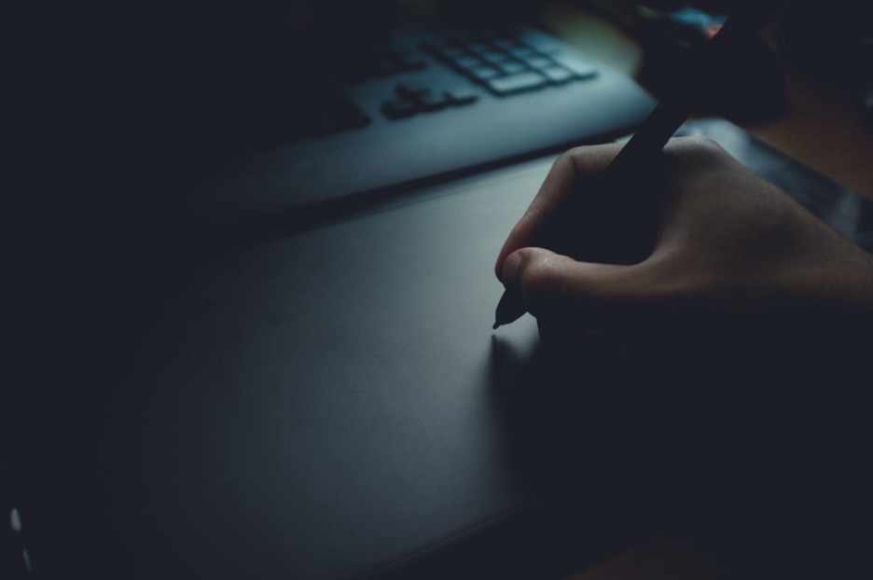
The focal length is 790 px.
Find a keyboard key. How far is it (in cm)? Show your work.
Location: (517, 83)
Opposite edges: (488, 87), (546, 79)
Size in the image = √((546 - 488)² + (87 - 79)²) = 59 px
True size ≈ 3.5 cm
Depth = focal length · true size / size in the image = 790 · 3.5 / 59 = 46.9 cm
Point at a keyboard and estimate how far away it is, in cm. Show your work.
Location: (420, 120)
Opposite edges: (185, 199), (625, 75)
Size in the image = √((625 - 185)² + (199 - 75)²) = 457 px
True size ≈ 25.6 cm
Depth = focal length · true size / size in the image = 790 · 25.6 / 457 = 44.3 cm
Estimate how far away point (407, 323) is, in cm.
32.8
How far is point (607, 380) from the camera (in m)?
0.307
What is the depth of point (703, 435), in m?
0.293
